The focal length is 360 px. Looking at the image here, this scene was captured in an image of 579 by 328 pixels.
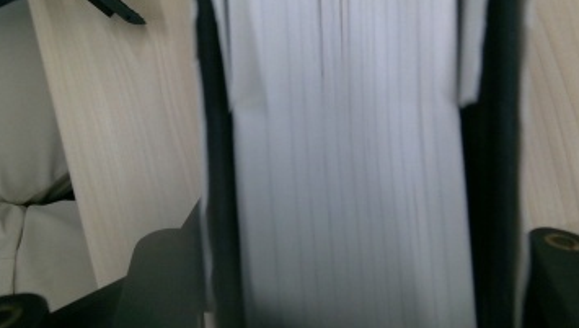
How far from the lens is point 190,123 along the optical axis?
10.38 inches

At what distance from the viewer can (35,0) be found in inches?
10.59

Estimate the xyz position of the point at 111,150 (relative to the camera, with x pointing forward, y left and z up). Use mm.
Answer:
(266, 130, 10)

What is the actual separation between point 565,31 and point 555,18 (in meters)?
0.012

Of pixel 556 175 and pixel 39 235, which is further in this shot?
pixel 39 235

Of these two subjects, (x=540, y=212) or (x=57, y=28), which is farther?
(x=57, y=28)

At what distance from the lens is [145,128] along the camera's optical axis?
0.265m

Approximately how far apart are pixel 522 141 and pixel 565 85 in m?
0.052

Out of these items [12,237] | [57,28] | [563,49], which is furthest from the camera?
[12,237]

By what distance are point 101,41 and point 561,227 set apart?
0.365m

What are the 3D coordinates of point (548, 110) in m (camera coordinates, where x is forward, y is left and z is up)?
(0.247, -0.189, 0.039)

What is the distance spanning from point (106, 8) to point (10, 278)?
0.282m

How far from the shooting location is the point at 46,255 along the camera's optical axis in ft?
1.217

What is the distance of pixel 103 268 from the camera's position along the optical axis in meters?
0.267

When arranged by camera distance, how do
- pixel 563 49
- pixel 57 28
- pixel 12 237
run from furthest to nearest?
pixel 12 237, pixel 57 28, pixel 563 49

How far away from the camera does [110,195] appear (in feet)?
0.874

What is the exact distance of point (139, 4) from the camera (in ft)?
0.871

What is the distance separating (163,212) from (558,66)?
308 millimetres

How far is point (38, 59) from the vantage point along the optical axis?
37.6 cm

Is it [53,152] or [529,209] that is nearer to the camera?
[529,209]

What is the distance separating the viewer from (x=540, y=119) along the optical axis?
0.812ft

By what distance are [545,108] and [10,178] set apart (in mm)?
498

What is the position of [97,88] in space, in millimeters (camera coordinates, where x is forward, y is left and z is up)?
(267, 142, 56)
